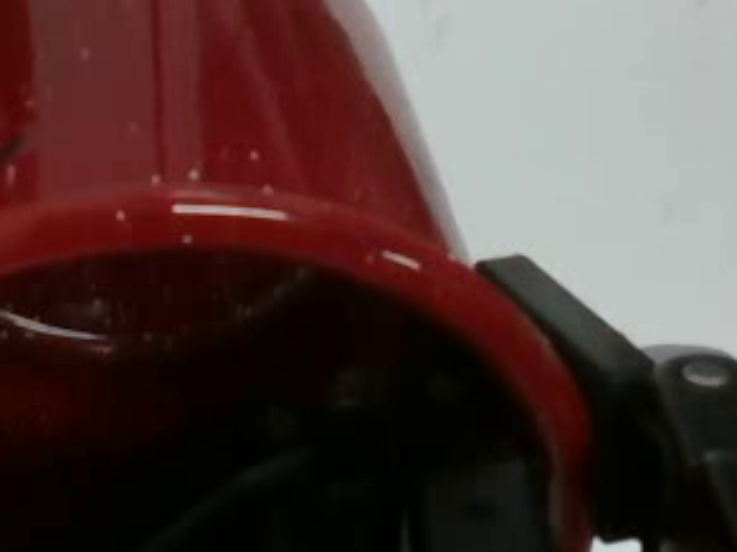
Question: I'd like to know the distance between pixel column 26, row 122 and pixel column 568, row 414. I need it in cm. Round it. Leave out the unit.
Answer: 6

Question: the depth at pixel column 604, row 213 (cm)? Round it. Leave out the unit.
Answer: 43

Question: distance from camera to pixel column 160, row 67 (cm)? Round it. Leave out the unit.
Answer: 15

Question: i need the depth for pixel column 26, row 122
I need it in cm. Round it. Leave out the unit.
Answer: 14

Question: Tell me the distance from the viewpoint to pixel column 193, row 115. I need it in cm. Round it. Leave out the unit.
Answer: 14

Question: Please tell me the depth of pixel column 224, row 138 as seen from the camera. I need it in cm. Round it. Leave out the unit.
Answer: 14

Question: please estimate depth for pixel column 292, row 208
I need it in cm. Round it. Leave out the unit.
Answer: 13

